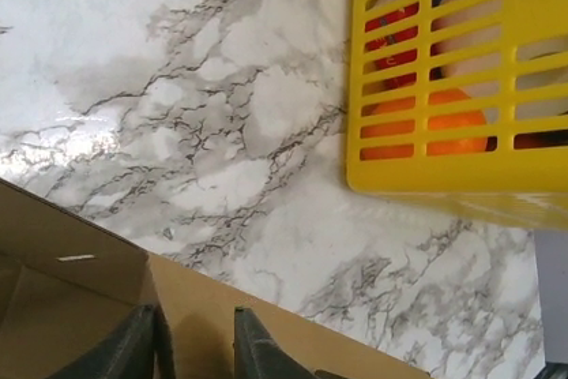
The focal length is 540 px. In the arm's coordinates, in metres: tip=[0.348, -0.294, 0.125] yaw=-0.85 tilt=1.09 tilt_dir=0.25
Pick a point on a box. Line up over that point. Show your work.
Box: pixel (29, 284)
Where the gripper would land: (165, 317)
Gap right in the picture ≈ -0.004 m
Gap up in the picture ≈ 0.009 m
Picture right, in the arm's axes = (cos(yaw), sin(yaw)) = (cos(-0.85), sin(-0.85)) = (0.660, -0.751)
Picture up, in the arm's axes = (-sin(yaw), cos(yaw)) = (0.751, 0.660)
Move = gap right × picture right + gap up × picture up = -0.004 × (0.660, -0.751) + 0.009 × (0.751, 0.660) = (0.004, 0.009) m
Target = tip + move = (0.348, -0.294) + (0.004, 0.009) = (0.352, -0.285) m
Distance to move = √(0.004² + 0.009²) = 0.010 m
Lined up to begin with (within 0.02 m)? 0.010 < 0.02, so yes
